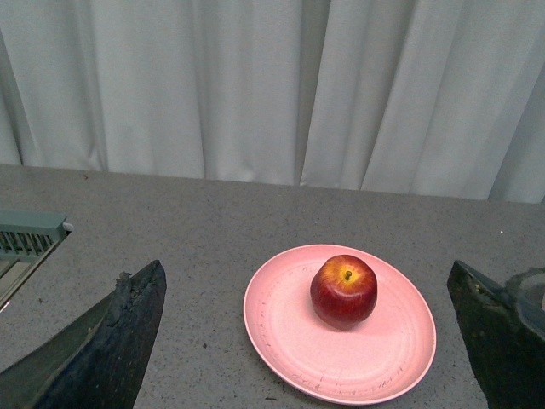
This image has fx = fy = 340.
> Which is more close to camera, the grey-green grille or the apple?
The apple
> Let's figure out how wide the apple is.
3.3 in
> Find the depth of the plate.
15.6 in
